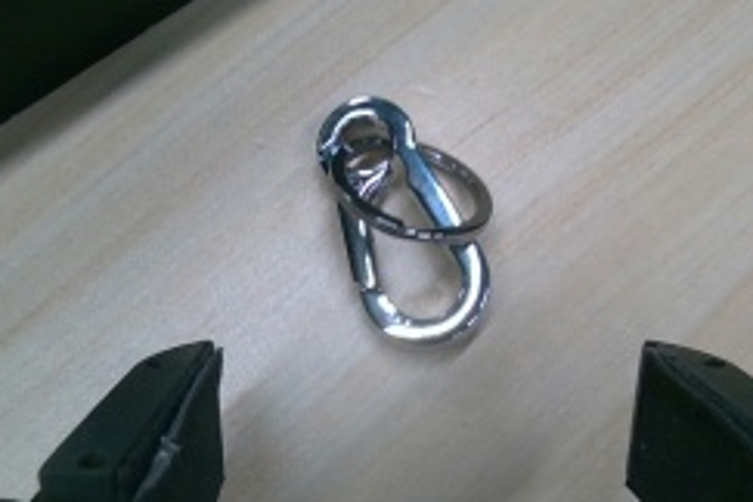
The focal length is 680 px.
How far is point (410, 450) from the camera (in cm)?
12.2
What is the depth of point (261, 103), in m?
0.133
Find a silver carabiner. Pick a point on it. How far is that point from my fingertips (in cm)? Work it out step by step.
Where the fingertips would meet: pixel (420, 389), depth ≈ 11.4 cm
Silver carabiner: pixel (370, 137), depth ≈ 13.0 cm
Forward = object depth - fingertip depth = 13.0 - 11.4 = 1.6 cm
Right of the fingertips ≈ -0.8 cm
Down from the fingertips ≈ -4.7 cm
Straight-line distance = √(forward² + right² + down²) = √(1.6² + (-0.8)² + (-4.7)²) = 5.0 cm
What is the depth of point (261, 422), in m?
0.121
